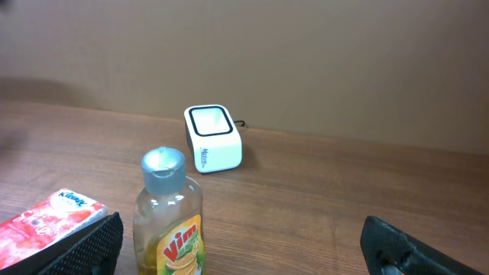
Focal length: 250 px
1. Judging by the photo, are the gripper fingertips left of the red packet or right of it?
Right
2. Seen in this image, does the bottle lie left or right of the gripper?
Left
